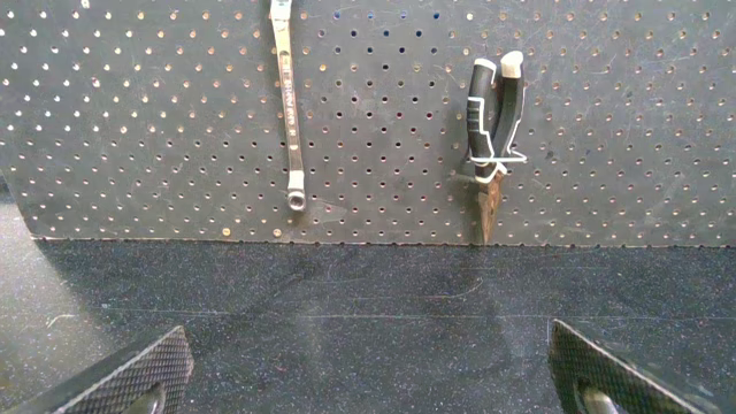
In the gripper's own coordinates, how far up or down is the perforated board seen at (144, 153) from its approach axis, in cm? The gripper's vertical error to the perforated board seen at (144, 153), expressed in its own frame, is 3.4 cm down.
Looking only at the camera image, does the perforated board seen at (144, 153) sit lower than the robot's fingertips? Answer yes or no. No.
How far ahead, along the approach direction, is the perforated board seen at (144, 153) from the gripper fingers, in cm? The forward offset of the perforated board seen at (144, 153) from the gripper's fingertips along the approach axis is 24.7 cm.
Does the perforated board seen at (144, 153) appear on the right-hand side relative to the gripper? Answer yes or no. No.
